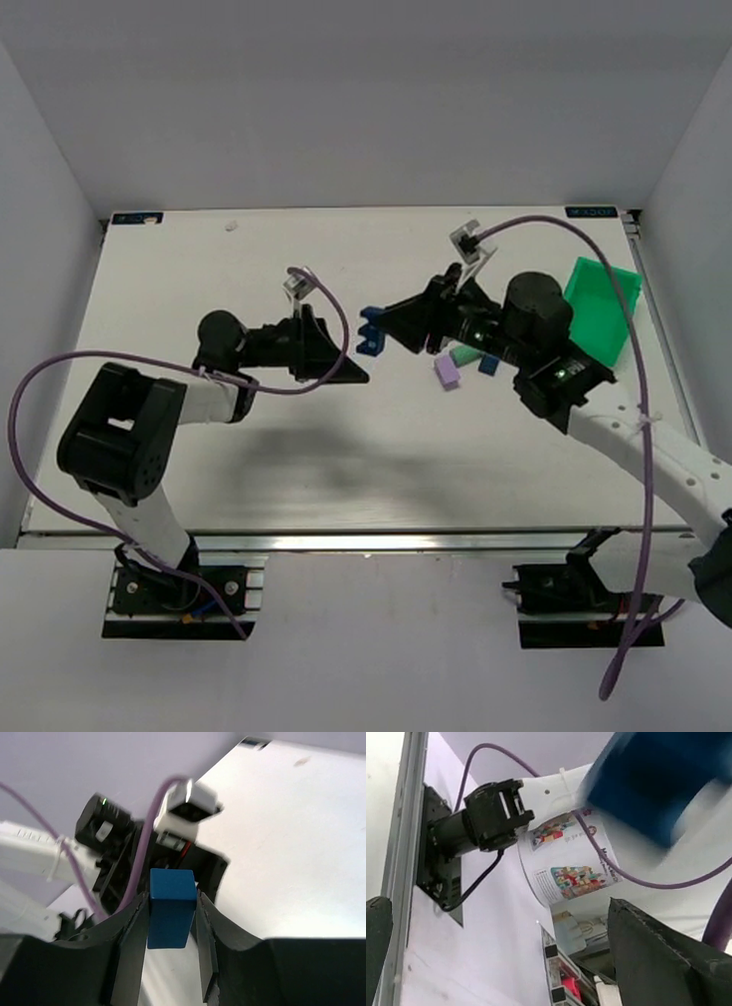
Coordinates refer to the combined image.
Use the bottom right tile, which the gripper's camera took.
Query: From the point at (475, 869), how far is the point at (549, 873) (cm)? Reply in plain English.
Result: The real-world distance between the point at (475, 869) and the point at (549, 873) is approximately 31.6 cm.
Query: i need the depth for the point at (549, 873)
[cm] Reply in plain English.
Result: The range from the camera to the point at (549, 873) is 98.0 cm.
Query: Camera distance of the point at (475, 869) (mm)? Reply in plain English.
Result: Relative to the camera, the point at (475, 869) sits at a depth of 693 mm.
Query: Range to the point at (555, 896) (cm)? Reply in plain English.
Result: The point at (555, 896) lies at roughly 101.9 cm from the camera.
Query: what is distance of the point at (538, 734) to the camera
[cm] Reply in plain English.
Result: The point at (538, 734) has a depth from the camera of 80.1 cm.
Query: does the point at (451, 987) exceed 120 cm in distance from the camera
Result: no
